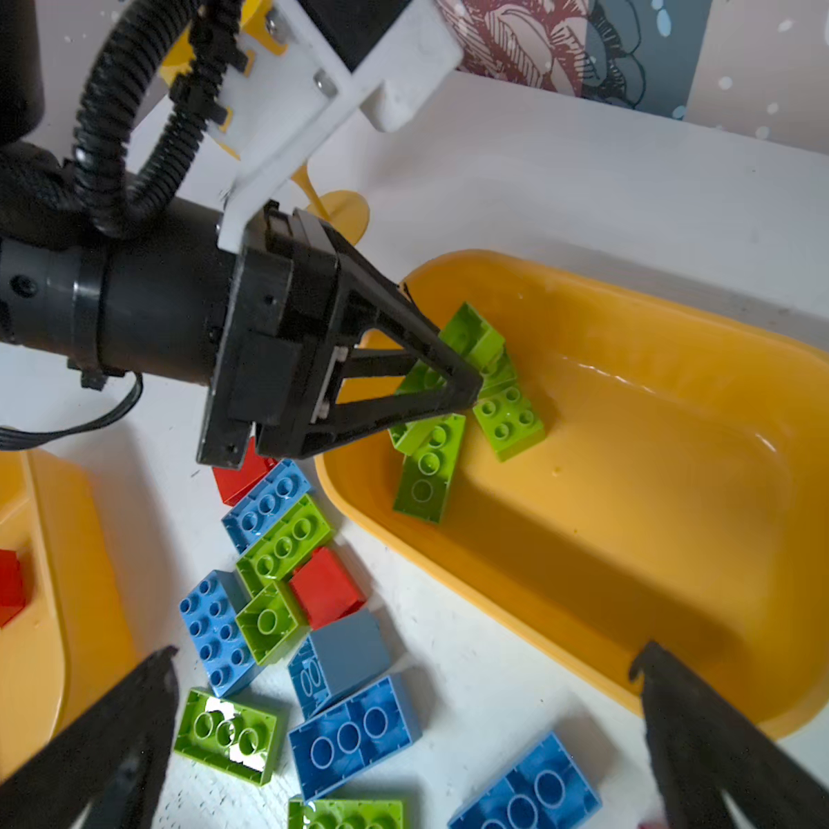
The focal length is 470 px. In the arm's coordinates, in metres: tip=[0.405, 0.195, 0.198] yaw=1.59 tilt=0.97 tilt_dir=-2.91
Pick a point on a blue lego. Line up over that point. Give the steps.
Blue lego: at (212, 606)
Where the gripper would land: (506, 663)
Gap right in the image ≈ -0.175 m
Gap up in the image ≈ 0.030 m
Image right, in the arm's axes = (cos(yaw), sin(yaw)) = (cos(1.59), sin(1.59)) = (-0.019, 1.000)
Image up, in the arm's axes = (-sin(yaw), cos(yaw)) = (-1.000, -0.019)
Move = gap right × image right + gap up × image up = -0.175 × (-0.019, 1.000) + 0.030 × (-1.000, -0.019) = (-0.027, -0.176) m
New position = tip + move = (0.405, 0.195) + (-0.027, -0.176) = (0.378, 0.019) m
Distance to move = √((-0.027)² + (-0.176)²) = 0.178 m
Lined up to begin with (within 0.02 m)? 0.178 ≥ 0.02, so no
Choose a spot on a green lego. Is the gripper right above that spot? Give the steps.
Green lego: at (428, 468)
Where the gripper would land: (506, 663)
Gap right in the image ≈ -0.035 m
Gap up in the image ≈ 0.101 m
Image right, in the arm's axes = (cos(yaw), sin(yaw)) = (cos(1.59), sin(1.59)) = (-0.019, 1.000)
Image up, in the arm's axes = (-sin(yaw), cos(yaw)) = (-1.000, -0.019)
Move = gap right × image right + gap up × image up = -0.035 × (-0.019, 1.000) + 0.101 × (-1.000, -0.019) = (-0.100, -0.037) m
New position = tip + move = (0.405, 0.195) + (-0.100, -0.037) = (0.305, 0.158) m
Distance to move = √((-0.100)² + (-0.037)²) = 0.107 m
Lined up (within 0.02 m)? 0.107 ≥ 0.02, so no
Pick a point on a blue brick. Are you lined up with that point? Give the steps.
Blue brick: at (340, 658)
Where the gripper would land: (506, 663)
Gap right in the image ≈ -0.083 m
Gap up in the image ≈ 0.003 m
Image right, in the arm's axes = (cos(yaw), sin(yaw)) = (cos(1.59), sin(1.59)) = (-0.019, 1.000)
Image up, in the arm's axes = (-sin(yaw), cos(yaw)) = (-1.000, -0.019)
Move = gap right × image right + gap up × image up = -0.083 × (-0.019, 1.000) + 0.003 × (-1.000, -0.019) = (-0.001, -0.083) m
New position = tip + move = (0.405, 0.195) + (-0.001, -0.083) = (0.404, 0.112) m
Distance to move = √((-0.001)² + (-0.083)²) = 0.083 m
Lined up (within 0.02 m)? 0.083 ≥ 0.02, so no
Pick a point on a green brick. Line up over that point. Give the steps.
Green brick: at (226, 738)
Where the gripper would land: (506, 663)
Gap right in the image ≈ -0.165 m
Gap up in the image ≈ -0.035 m
Image right, in the arm's axes = (cos(yaw), sin(yaw)) = (cos(1.59), sin(1.59)) = (-0.019, 1.000)
Image up, in the arm's axes = (-sin(yaw), cos(yaw)) = (-1.000, -0.019)
Move = gap right × image right + gap up × image up = -0.165 × (-0.019, 1.000) + (-0.035) × (-1.000, -0.019) = (0.038, -0.164) m
New position = tip + move = (0.405, 0.195) + (0.038, -0.164) = (0.443, 0.031) m
Distance to move = √(0.038² + (-0.164)²) = 0.168 m
Lined up to begin with (within 0.02 m)? 0.168 ≥ 0.02, so no
